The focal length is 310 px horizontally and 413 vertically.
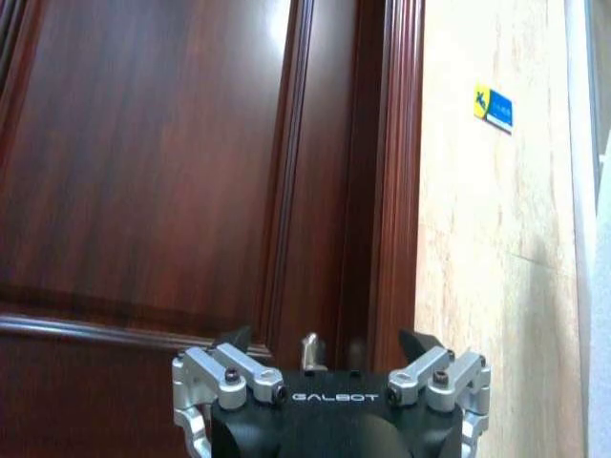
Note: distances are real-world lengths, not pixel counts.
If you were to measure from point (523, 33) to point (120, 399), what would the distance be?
3.298 feet

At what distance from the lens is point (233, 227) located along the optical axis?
0.518 meters

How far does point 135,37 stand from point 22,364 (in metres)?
0.380

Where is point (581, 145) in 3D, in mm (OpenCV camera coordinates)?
(664, -154, 776)

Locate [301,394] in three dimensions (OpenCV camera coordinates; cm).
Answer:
(-0.5, 5.0, 12.5)

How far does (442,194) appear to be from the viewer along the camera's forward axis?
1.921ft

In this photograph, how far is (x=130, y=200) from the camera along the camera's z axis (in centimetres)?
45.9

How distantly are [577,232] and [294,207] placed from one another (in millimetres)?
690

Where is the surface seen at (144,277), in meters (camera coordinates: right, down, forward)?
(-0.252, 0.054, 0.455)

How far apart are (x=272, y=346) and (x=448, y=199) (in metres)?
0.382

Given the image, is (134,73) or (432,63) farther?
(432,63)

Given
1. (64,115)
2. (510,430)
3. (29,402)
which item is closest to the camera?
(29,402)

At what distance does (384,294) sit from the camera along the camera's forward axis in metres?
0.494

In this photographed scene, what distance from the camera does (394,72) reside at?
561 millimetres

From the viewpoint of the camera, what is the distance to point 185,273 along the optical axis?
47.9 cm

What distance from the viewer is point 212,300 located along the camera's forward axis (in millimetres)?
491

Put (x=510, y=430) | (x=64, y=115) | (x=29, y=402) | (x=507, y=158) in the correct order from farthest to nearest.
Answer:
(x=507, y=158) → (x=510, y=430) → (x=64, y=115) → (x=29, y=402)

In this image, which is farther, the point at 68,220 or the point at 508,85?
the point at 508,85

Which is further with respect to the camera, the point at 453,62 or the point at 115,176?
the point at 453,62

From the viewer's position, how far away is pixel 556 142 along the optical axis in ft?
2.515

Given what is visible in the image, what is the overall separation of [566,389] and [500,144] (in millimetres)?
416

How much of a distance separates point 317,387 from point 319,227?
0.456 metres

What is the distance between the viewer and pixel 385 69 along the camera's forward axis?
0.572 meters
